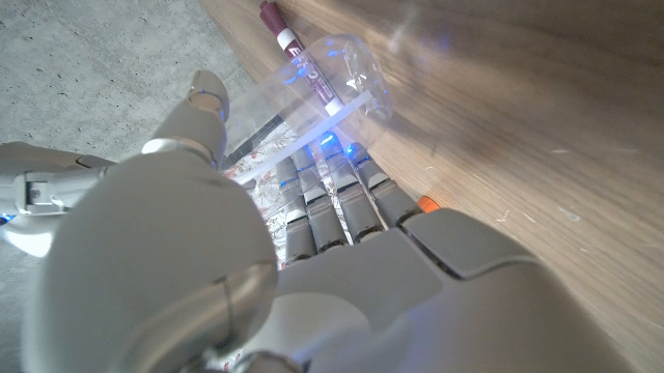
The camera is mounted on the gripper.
Prompt: Which is closest to the camera between the spot at pixel (164, 78) and the spot at pixel (391, 84)?
A) the spot at pixel (164, 78)
B) the spot at pixel (391, 84)
Response: B

Prompt: Which is closest to the camera between the spot at pixel (541, 15) and the spot at pixel (111, 31)?
A) the spot at pixel (541, 15)
B) the spot at pixel (111, 31)
Response: A

Prompt: Which is closest to the camera between the spot at pixel (489, 103) and the spot at pixel (466, 178)?
A) the spot at pixel (489, 103)
B) the spot at pixel (466, 178)
Response: A

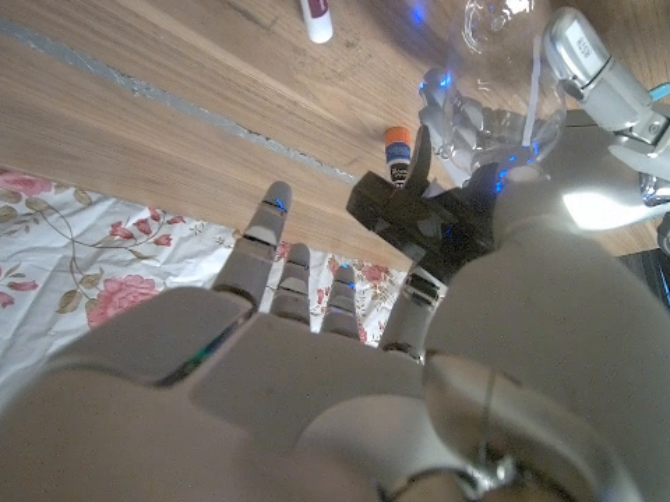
Prompt: Which is closest to the camera between the spot at pixel (337, 253) and the spot at pixel (644, 110)?
A) the spot at pixel (337, 253)
B) the spot at pixel (644, 110)
Response: B

Prompt: Which is closest to the camera between the spot at pixel (164, 168) and the spot at pixel (344, 239)?
A) the spot at pixel (344, 239)
B) the spot at pixel (164, 168)
Response: B

Prompt: Which is closest to the camera between the spot at pixel (62, 296) and the spot at pixel (133, 70)?
A) the spot at pixel (62, 296)
B) the spot at pixel (133, 70)
Response: B

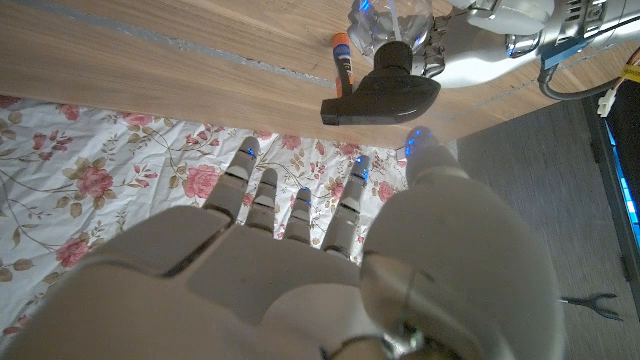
Prompt: Which is closest to the camera between the spot at pixel (531, 174) and the spot at pixel (389, 143)?
A) the spot at pixel (531, 174)
B) the spot at pixel (389, 143)
Response: B

Prompt: Which is closest to the camera between the spot at pixel (175, 98) and the spot at pixel (261, 122)?
A) the spot at pixel (261, 122)
B) the spot at pixel (175, 98)
Response: B

Prompt: Which is closest to the camera between the spot at pixel (330, 153) and the spot at pixel (284, 39)?
A) the spot at pixel (330, 153)
B) the spot at pixel (284, 39)
Response: B

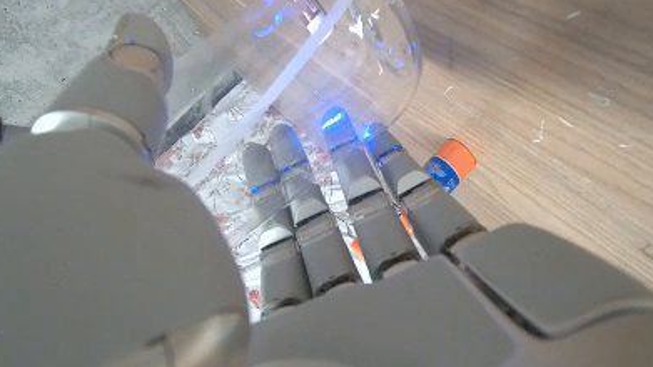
Prompt: Which is closest to the camera between the glue stick at (448, 160) and the spot at pixel (493, 114)?
A) the spot at pixel (493, 114)
B) the glue stick at (448, 160)
Response: A

Prompt: Which is closest to the camera between the spot at pixel (361, 107) and the spot at pixel (430, 109)?
A) the spot at pixel (430, 109)
B) the spot at pixel (361, 107)
Response: B

Prompt: Which is closest to the camera between the spot at pixel (152, 110) and the spot at pixel (319, 44)?
A) the spot at pixel (152, 110)
B) the spot at pixel (319, 44)
Response: A

